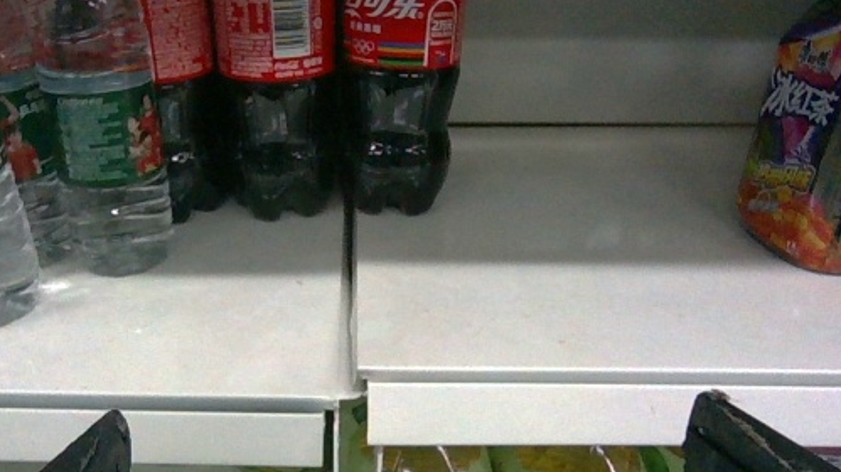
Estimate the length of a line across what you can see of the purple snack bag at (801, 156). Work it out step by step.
True span ≈ 14.5 cm
Edges: (801, 17), (801, 267)
Span in pixels = 267 - 17 = 250 px
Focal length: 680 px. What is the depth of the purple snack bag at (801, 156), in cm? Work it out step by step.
Distance = focal length · true span / span in pixels = 680 · 14.5 / 250 = 39.4 cm
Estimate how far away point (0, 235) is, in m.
0.353
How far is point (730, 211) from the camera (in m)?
0.474
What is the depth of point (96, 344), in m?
0.363
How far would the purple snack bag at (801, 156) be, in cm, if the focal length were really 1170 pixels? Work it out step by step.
Distance = focal length · true span / span in pixels = 1170 · 14.5 / 250 = 67.9 cm
